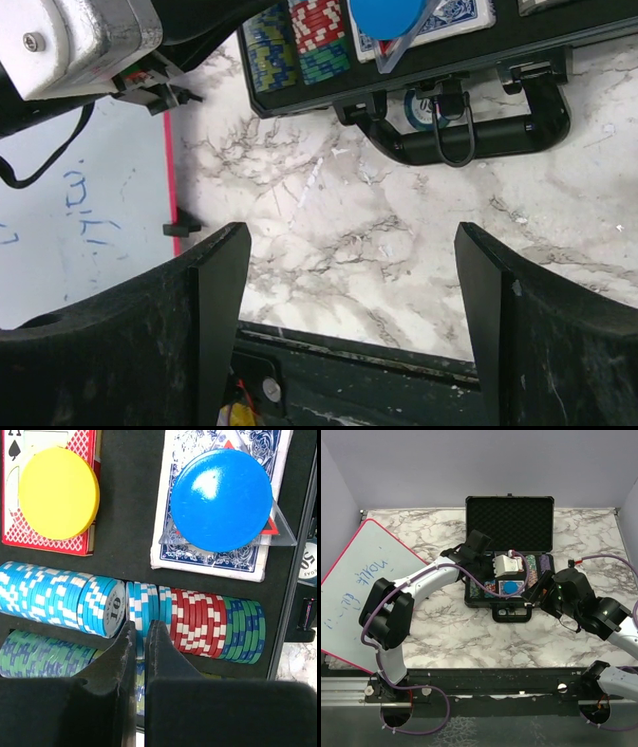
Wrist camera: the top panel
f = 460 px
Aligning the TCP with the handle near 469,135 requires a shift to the right.
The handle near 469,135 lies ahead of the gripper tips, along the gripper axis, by 5 in.
